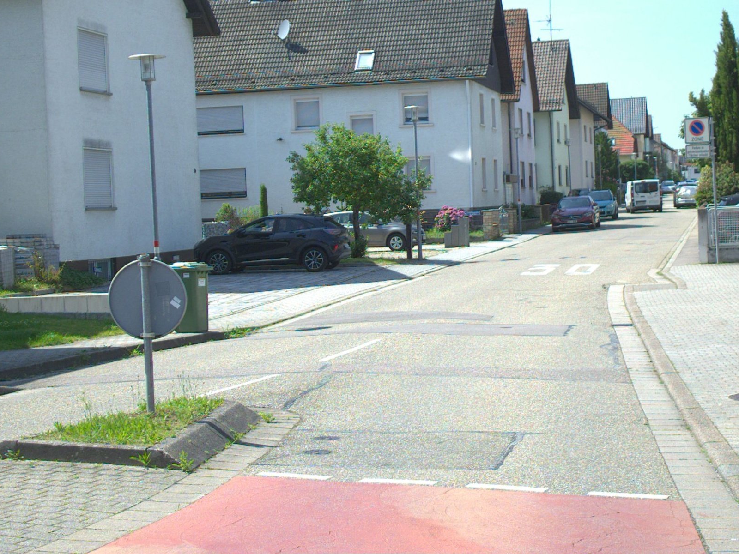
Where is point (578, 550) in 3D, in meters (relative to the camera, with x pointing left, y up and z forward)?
(-1.07, -1.39, 8.10)

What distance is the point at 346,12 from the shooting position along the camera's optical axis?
2837 inches

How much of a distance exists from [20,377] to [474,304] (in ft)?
36.5

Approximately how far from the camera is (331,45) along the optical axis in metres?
70.5

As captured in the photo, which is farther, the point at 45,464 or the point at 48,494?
the point at 45,464

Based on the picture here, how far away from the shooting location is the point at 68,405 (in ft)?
50.5

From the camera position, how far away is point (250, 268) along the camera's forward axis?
4340 centimetres

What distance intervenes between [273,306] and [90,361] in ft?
33.7

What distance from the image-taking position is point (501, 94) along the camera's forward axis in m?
72.1

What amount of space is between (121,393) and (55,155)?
20489 mm

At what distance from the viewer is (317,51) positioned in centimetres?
7034

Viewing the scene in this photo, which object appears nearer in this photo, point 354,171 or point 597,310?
point 597,310

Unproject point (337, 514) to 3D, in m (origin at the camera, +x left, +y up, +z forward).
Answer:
(0.18, -1.35, 9.09)

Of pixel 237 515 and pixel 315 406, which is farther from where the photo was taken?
pixel 315 406

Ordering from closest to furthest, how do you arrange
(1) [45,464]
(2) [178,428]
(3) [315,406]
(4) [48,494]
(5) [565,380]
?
(4) [48,494], (1) [45,464], (2) [178,428], (3) [315,406], (5) [565,380]

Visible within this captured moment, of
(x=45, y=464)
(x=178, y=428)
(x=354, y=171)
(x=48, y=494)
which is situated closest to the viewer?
(x=48, y=494)

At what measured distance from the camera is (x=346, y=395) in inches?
581

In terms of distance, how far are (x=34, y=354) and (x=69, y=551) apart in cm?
1358

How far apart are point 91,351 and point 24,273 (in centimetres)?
1275

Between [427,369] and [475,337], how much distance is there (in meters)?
4.16

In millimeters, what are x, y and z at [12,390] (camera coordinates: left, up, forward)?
(3857, -1220, 17089)

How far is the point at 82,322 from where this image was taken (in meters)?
26.3

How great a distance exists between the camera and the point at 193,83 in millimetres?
44332
